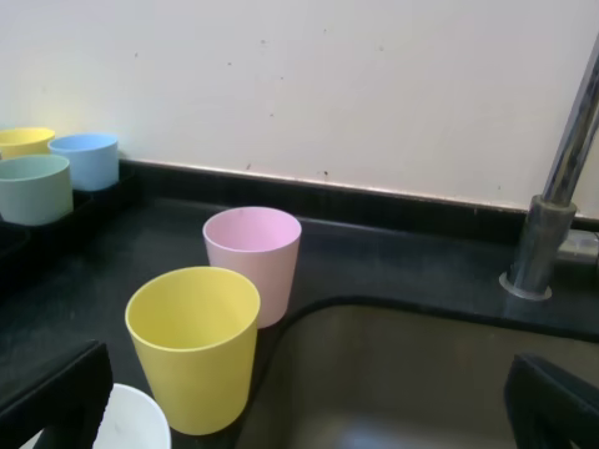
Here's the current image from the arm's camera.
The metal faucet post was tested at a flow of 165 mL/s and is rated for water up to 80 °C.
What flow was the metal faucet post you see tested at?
165 mL/s
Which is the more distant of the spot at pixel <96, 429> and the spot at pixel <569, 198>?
spot at pixel <569, 198>
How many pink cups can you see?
There is one pink cup.
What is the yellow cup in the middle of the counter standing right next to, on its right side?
The sink basin
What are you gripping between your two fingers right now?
Nothing
